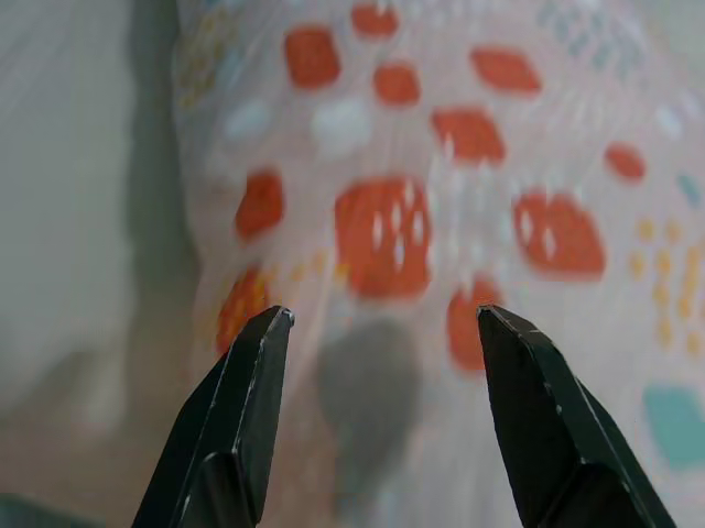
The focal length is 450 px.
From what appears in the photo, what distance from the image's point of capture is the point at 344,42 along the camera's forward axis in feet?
0.62

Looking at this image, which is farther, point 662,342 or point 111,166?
point 111,166

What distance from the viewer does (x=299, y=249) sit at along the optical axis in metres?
0.15

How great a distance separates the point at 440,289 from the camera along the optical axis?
0.14 metres

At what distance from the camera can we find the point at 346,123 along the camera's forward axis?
6.75 inches

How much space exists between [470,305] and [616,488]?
0.08 meters

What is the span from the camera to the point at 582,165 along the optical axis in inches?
6.57

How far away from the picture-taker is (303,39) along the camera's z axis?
0.635 feet

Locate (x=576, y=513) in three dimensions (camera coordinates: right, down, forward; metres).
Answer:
(0.036, 0.040, 0.071)

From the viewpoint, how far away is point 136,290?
25.3 centimetres

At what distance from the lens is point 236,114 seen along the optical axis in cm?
19.0

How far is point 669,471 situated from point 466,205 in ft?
0.32

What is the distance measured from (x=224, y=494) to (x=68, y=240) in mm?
242

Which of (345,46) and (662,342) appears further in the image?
(345,46)

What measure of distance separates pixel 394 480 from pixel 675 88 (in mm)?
223

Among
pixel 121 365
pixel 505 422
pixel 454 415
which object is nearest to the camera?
pixel 505 422

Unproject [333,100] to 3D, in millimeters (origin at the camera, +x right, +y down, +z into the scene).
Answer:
(-8, -63, 177)

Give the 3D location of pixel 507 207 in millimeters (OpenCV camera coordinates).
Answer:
(53, -18, 153)

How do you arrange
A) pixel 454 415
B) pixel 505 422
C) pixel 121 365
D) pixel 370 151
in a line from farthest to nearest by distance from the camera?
pixel 121 365 > pixel 370 151 > pixel 454 415 > pixel 505 422

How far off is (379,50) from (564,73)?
80mm

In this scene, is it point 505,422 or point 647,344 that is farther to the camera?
point 647,344

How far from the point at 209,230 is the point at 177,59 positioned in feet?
0.38

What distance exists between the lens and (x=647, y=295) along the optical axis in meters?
0.15
